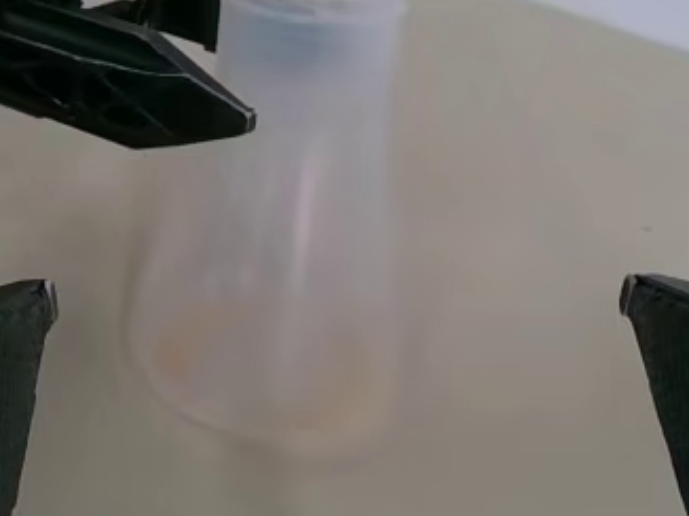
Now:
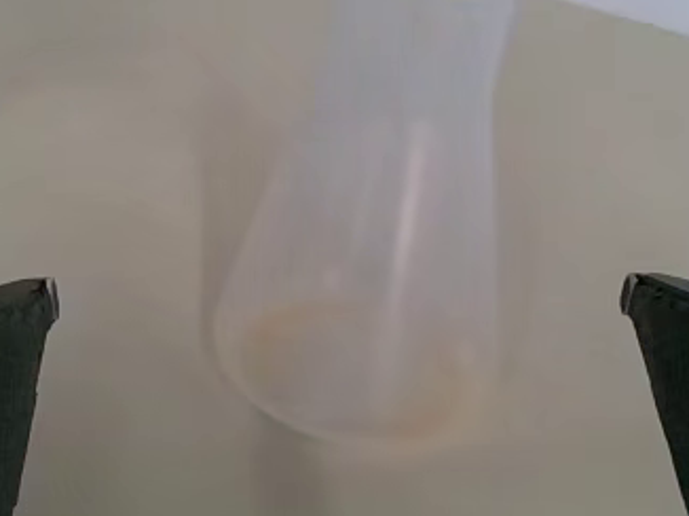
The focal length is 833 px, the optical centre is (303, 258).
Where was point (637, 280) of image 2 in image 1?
on the gripper
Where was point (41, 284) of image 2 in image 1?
on the gripper
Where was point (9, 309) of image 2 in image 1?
on the gripper
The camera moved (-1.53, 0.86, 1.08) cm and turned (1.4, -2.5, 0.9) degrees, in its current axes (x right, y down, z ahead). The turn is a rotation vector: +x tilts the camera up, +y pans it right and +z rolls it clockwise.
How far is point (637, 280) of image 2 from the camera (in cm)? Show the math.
In image 1: it moves with the camera, so can't triangulate
Depth ≈ 10.2 cm
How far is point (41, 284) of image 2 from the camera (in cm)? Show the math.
In image 1: it moves with the camera, so can't triangulate
Depth ≈ 10.1 cm
